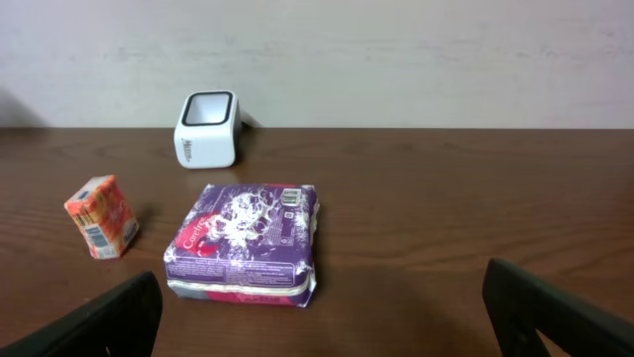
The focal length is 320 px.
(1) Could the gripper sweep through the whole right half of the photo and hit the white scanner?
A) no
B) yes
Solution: A
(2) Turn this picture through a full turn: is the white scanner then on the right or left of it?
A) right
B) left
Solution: B
